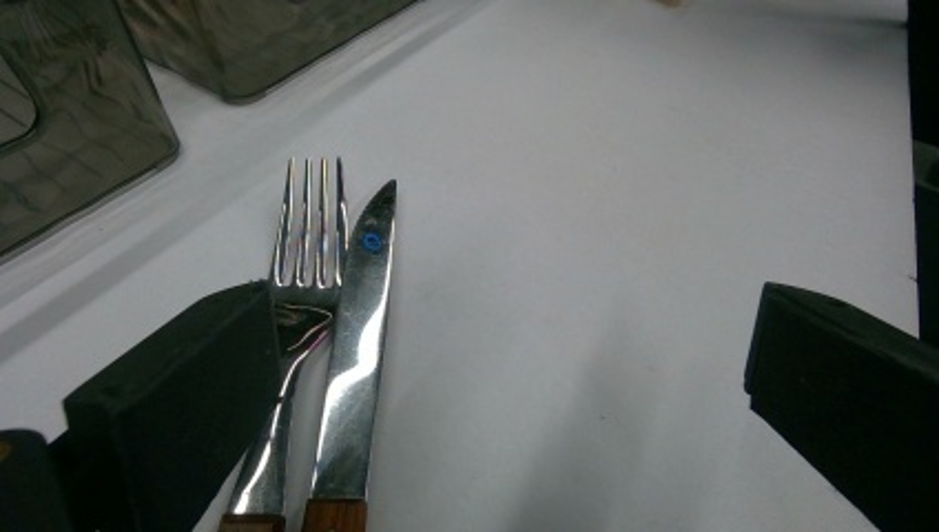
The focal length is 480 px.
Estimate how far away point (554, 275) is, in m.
0.163
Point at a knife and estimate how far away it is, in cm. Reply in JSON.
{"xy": [337, 506], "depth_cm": 10.8}
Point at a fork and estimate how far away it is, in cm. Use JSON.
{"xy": [304, 293], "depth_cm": 14.6}
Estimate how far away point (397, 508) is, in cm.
11.5
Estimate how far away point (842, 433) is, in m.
0.066
